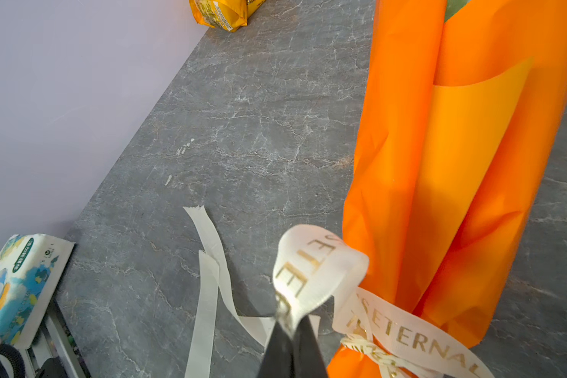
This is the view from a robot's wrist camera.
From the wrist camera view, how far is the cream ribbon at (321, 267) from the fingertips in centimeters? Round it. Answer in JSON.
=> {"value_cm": 3}
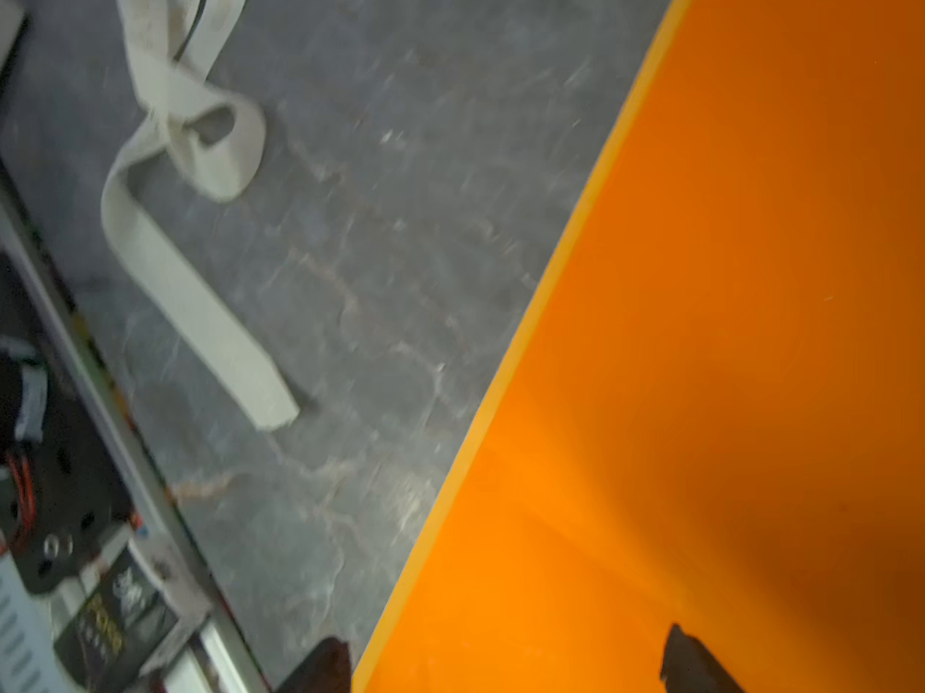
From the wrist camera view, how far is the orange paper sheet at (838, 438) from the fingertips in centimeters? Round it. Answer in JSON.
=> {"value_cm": 14}
